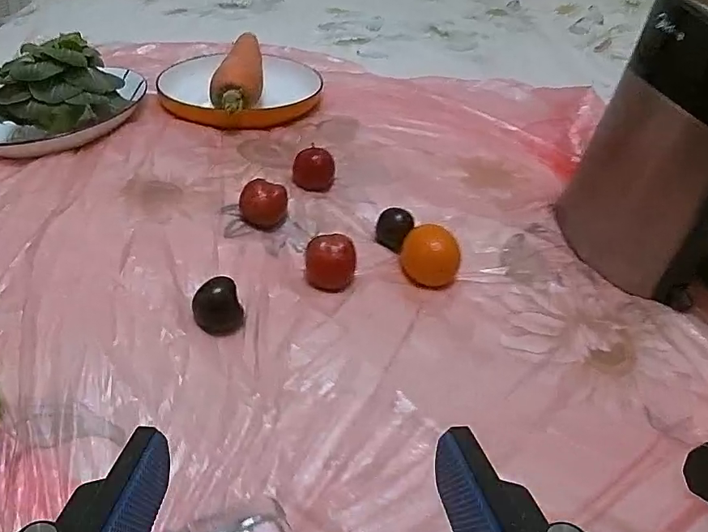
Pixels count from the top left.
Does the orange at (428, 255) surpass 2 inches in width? no
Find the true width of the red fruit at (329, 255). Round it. Looks like 1 inch.
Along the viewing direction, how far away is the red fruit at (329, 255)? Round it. It's about 11 inches away.
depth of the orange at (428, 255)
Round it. 12 inches, roughly.
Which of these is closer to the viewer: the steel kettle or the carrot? I'd say the steel kettle.
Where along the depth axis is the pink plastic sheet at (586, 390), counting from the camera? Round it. It's about 10 inches away.
